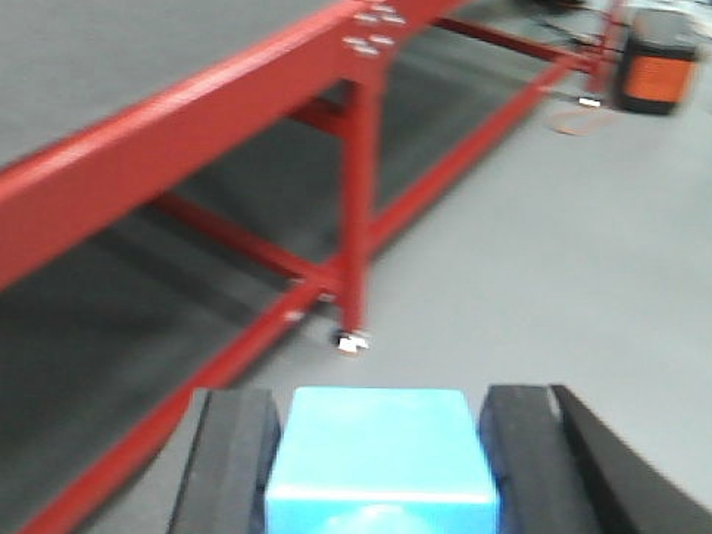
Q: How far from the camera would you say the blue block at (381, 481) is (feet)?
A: 0.3 feet
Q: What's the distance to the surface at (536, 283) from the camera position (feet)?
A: 5.8 feet
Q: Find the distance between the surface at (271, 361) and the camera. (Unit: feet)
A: 5.1 feet
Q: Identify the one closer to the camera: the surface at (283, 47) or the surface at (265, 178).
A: the surface at (283, 47)
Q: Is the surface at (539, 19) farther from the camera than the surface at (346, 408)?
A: yes
